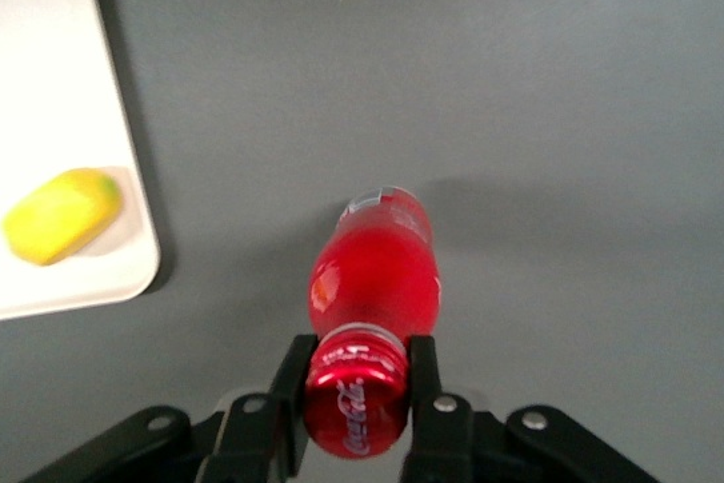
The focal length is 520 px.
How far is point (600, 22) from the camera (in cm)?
34.3
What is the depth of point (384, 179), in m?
0.360
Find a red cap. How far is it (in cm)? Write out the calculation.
Position in the image: (358, 403)
Endpoints: (356, 323), (356, 458)
Apparent span = 458 - 323 = 135 px
True span: about 3.2 cm
Depth = focal length * true span / apparent span = 520 * 3.2 / 135 = 12.3 cm
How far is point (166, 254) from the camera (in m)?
0.368
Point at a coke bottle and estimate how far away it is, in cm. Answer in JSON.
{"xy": [375, 290], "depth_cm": 16.5}
